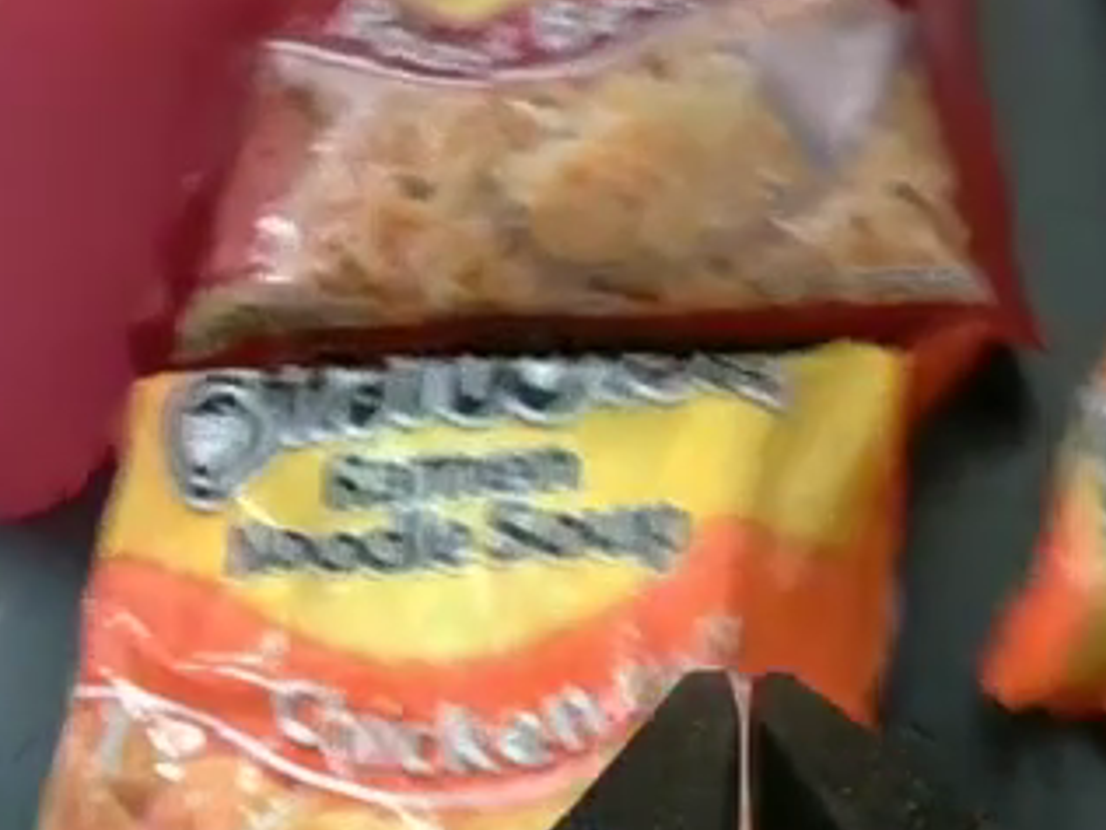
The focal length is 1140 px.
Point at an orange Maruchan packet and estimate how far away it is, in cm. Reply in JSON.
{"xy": [435, 548], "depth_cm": 15.2}
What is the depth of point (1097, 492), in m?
0.132
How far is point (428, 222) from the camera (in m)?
0.172
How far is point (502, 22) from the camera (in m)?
0.176
